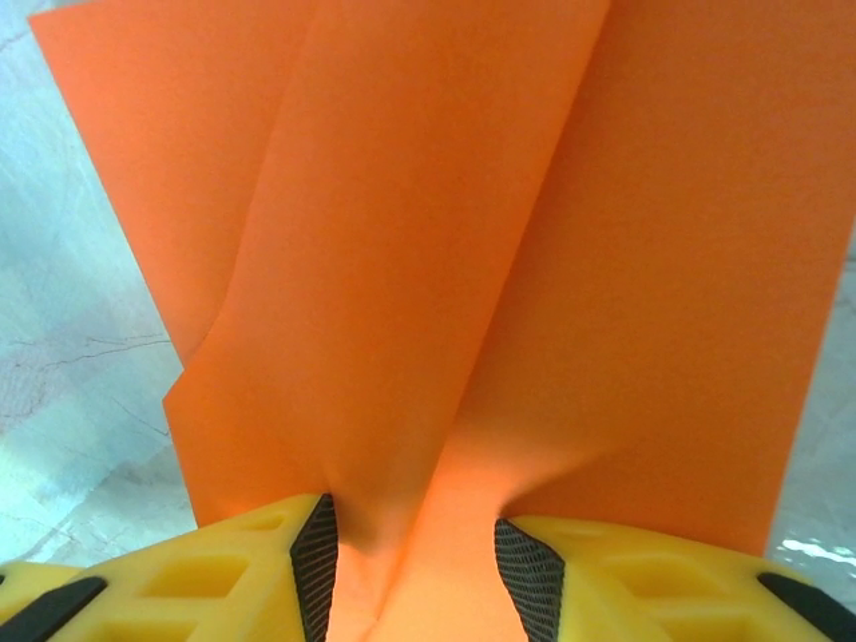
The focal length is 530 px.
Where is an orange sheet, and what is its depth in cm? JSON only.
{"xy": [459, 297], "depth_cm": 6.6}
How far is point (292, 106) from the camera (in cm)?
6.1
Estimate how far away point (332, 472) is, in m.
0.085
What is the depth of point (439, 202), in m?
0.061
